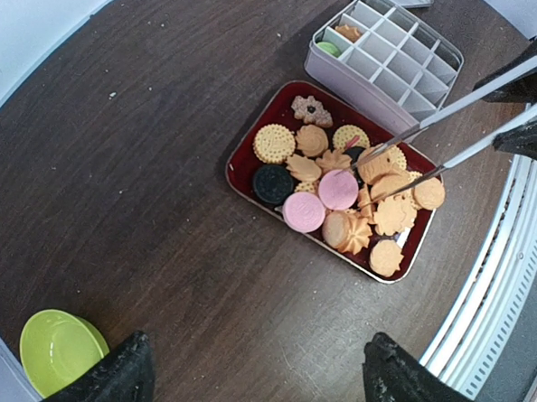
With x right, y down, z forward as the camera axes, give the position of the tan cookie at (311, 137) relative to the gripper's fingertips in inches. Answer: 2.5, -4.7, 10.0
